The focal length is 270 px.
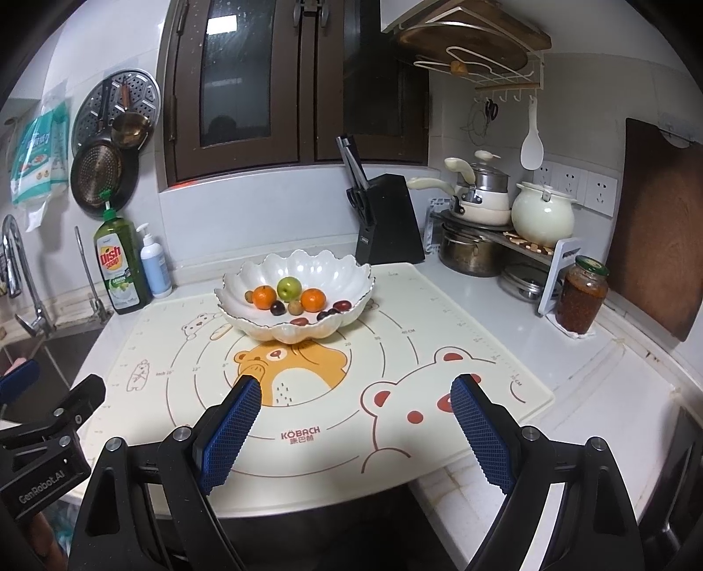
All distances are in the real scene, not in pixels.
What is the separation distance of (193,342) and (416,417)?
38.1 centimetres

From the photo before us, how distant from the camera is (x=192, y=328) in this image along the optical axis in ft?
1.463

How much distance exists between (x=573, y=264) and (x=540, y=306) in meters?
0.144

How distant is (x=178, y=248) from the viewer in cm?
57.6

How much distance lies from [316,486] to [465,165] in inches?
23.55

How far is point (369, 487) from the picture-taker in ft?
0.723

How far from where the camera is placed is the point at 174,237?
55.8 centimetres

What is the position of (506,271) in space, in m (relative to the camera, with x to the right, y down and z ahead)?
(0.348, -0.071, 0.554)

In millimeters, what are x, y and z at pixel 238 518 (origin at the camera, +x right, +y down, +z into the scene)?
(-112, 208, 179)

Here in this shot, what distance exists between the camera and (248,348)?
1.335 ft

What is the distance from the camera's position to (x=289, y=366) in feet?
1.226

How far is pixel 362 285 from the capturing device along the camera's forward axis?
0.503 metres

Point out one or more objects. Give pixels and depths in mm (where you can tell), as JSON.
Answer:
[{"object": "knife block", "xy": [389, 219], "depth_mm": 612}, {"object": "jar", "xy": [580, 294], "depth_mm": 384}, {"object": "apple", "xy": [288, 288], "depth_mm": 491}, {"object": "wooden board", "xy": [659, 229]}]

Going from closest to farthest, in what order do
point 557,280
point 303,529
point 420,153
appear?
point 303,529, point 557,280, point 420,153

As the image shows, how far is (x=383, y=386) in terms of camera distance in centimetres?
34.4

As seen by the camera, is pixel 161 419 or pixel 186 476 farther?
pixel 161 419

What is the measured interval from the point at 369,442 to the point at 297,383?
0.427 ft

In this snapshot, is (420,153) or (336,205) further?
(420,153)
